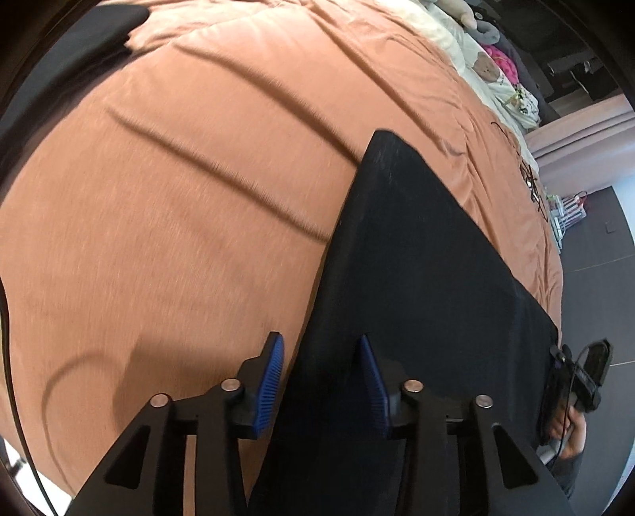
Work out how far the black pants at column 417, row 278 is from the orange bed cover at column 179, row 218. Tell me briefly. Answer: Around 15.7 centimetres.
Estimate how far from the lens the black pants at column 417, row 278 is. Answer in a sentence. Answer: I'd estimate 16.6 centimetres.
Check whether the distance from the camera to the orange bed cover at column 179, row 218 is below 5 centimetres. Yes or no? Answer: no
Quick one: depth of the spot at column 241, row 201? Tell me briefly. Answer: Looks like 13.2 centimetres.
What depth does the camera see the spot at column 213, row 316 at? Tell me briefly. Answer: About 11.2 centimetres from the camera.
